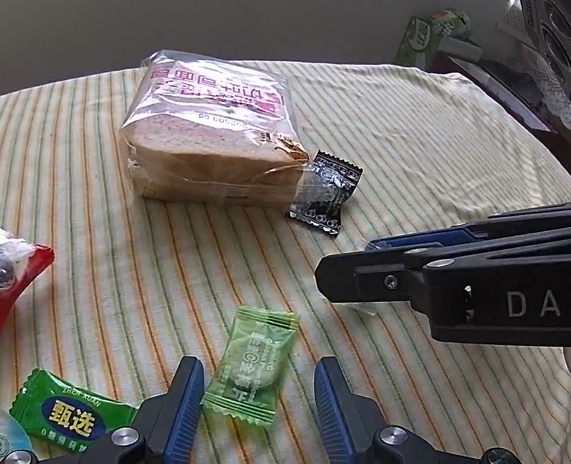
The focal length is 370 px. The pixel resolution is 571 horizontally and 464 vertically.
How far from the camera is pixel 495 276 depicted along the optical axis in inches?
2.74

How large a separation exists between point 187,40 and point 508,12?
3.200ft

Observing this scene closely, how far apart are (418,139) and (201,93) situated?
18.0cm

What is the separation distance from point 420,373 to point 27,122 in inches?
10.44

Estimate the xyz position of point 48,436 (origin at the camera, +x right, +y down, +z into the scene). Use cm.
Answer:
(-7.4, 6.2, 8.3)

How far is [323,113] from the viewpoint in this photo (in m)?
0.26

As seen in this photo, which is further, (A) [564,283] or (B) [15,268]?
(B) [15,268]

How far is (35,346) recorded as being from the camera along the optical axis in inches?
4.24

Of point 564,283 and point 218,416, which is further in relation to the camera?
point 218,416

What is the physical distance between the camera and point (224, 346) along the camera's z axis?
127 mm

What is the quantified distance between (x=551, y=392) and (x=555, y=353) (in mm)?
26

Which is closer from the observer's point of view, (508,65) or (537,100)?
(537,100)

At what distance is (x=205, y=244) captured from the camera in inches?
6.23

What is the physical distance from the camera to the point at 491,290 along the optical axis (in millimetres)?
70

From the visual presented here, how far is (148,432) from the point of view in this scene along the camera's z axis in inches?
2.88

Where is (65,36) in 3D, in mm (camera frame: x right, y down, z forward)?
(-377, -363, 497)

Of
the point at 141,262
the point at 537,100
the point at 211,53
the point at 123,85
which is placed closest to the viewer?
the point at 141,262

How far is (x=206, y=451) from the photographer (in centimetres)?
10.0

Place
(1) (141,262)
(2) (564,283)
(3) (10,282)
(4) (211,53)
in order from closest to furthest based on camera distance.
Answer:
(2) (564,283)
(3) (10,282)
(1) (141,262)
(4) (211,53)

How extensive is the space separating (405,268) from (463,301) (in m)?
0.03

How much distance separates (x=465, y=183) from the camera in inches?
9.75

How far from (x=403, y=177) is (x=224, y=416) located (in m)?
0.18

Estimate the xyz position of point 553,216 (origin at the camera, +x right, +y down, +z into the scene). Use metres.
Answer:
(0.103, -0.009, 0.113)
